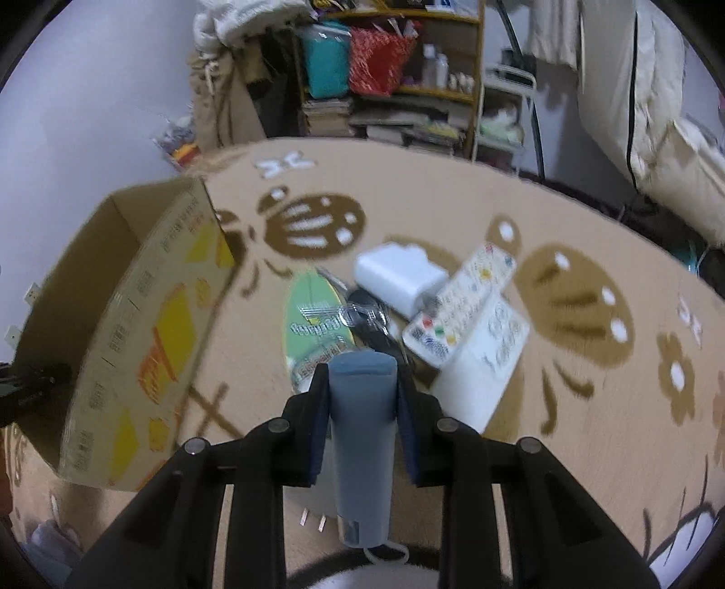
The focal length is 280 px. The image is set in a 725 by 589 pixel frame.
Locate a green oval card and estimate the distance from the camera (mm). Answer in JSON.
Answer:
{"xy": [313, 322], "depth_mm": 225}

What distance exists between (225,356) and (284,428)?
0.551 ft

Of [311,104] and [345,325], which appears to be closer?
[345,325]

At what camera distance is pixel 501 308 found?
0.20 metres

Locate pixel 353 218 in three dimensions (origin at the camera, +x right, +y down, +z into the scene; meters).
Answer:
(-0.008, -0.093, 0.305)

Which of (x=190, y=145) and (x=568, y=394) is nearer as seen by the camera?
(x=568, y=394)

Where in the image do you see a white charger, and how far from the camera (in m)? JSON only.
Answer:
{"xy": [399, 271], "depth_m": 0.220}

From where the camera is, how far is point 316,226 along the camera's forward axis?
11.78 inches

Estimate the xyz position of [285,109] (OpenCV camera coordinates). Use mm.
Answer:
(-338, -858, 1009)

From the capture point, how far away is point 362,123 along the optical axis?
3.092ft

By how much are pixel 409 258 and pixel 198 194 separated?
18.8cm

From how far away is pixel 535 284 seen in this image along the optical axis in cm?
24.3

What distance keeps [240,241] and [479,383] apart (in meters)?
0.28

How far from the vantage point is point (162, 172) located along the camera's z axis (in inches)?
37.29

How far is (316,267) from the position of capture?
267 mm

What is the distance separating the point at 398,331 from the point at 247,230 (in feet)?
0.69

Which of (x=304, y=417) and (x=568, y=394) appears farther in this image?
(x=568, y=394)

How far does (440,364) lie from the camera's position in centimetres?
19.3

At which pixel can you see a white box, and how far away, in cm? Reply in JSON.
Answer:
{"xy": [480, 367], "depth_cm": 18.1}

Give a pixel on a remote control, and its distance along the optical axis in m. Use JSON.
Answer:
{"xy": [458, 303], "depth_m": 0.220}

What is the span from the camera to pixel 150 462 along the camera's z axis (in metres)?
0.13
